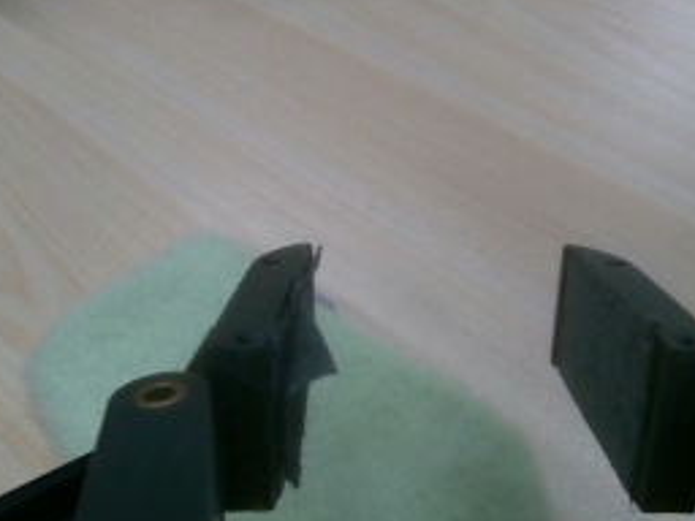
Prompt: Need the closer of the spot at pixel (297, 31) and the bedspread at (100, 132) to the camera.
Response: I don't see the bedspread anywhere in the frame.

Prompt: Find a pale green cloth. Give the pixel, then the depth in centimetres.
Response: (351, 465), 13 centimetres

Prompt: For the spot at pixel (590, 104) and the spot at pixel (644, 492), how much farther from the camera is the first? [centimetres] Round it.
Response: 11 centimetres.

